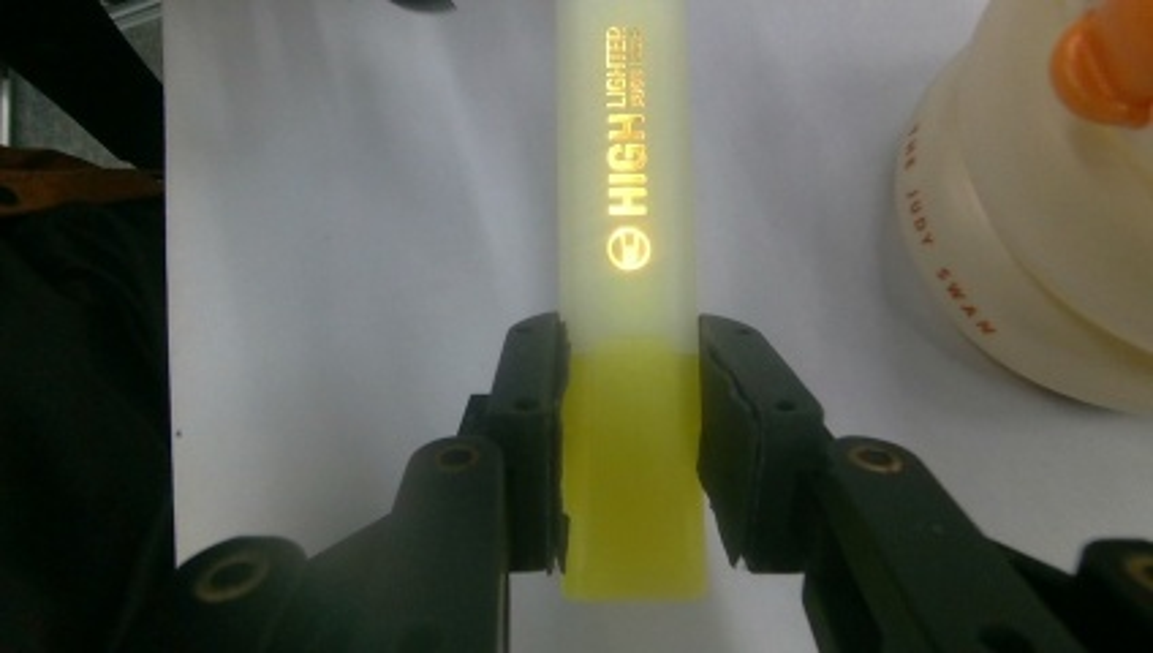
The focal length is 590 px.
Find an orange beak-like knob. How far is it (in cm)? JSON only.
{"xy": [1102, 53], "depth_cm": 7.8}
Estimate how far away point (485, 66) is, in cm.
18.7
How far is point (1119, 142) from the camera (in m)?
0.087
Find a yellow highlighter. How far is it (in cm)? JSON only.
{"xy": [629, 488], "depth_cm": 8.0}
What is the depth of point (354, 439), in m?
0.162
